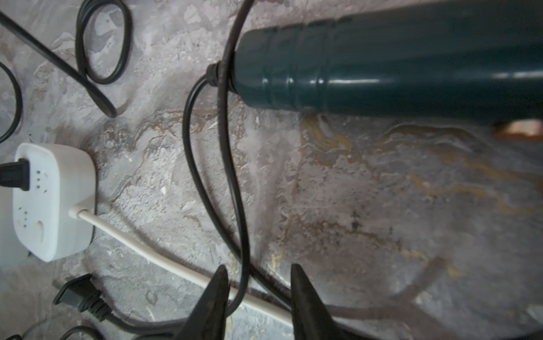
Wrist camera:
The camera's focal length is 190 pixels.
On the screen, to get to the plug at pixel (78, 294), which vertical direction does the white power strip at pixel (53, 235) need to take? Down.
Which way do you shift the gripper sideways to widen the gap between it and the white power strip at pixel (53, 235)? Right.
Does the plug at pixel (78, 294) sit right of your fingertips? Answer yes or no. No.
